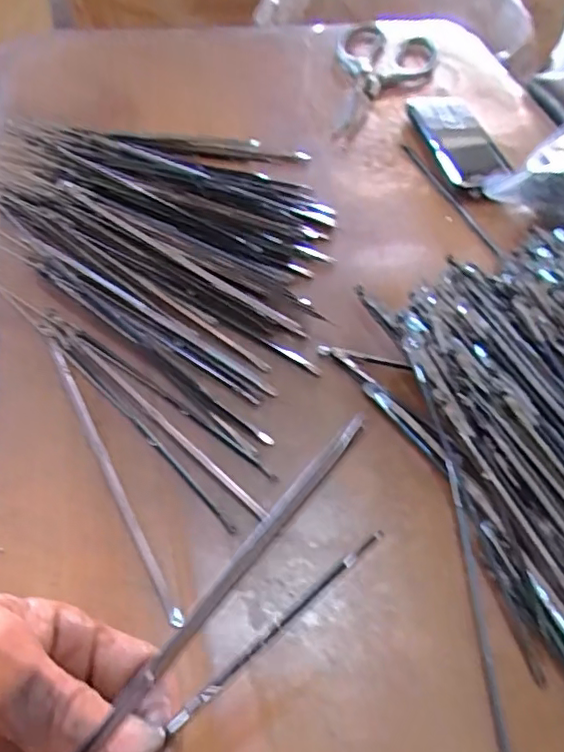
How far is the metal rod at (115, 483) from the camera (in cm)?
28.8
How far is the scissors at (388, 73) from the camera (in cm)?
54.4
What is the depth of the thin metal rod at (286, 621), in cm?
18.2
